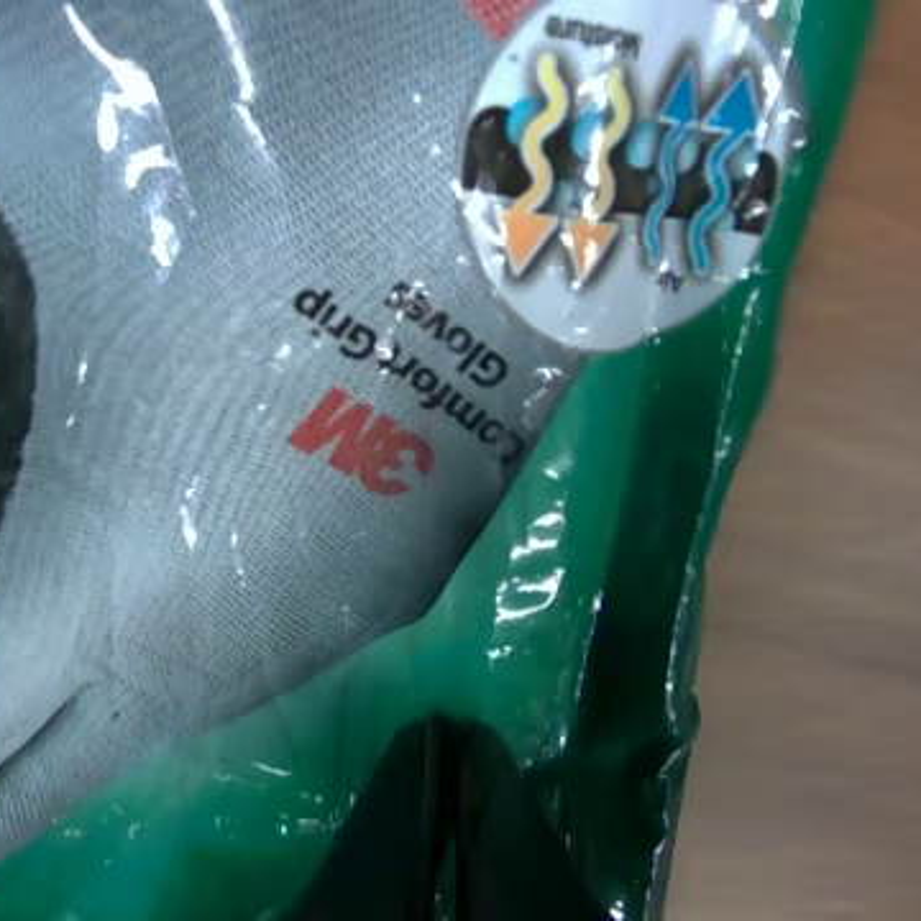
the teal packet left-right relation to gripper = left
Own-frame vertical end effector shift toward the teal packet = up
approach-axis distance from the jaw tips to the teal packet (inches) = 0.5
